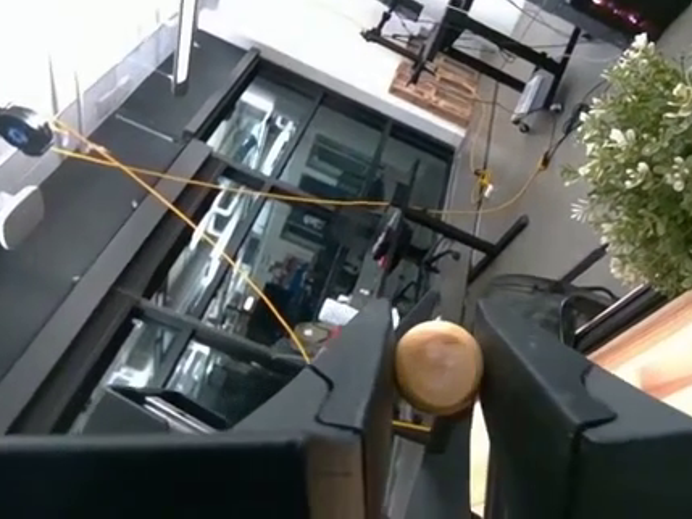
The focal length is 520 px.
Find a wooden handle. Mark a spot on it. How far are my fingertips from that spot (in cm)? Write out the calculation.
Where the fingertips would meet: at (441, 318), depth ≈ 10.9 cm
Wooden handle: at (439, 365), depth ≈ 9.0 cm
Ahead = object depth − fingertip depth = 9.0 − 10.9 = -1.9 cm
Right of the fingertips ≈ -0.2 cm
Down from the fingertips ≈ 0.5 cm
Total distance = √(ahead² + right² + down²) = √((-1.9)² + (-0.2)² + 0.5²) = 2.0 cm
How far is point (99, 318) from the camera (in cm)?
328.2
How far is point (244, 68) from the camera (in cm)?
473.2
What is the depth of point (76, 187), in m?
3.539
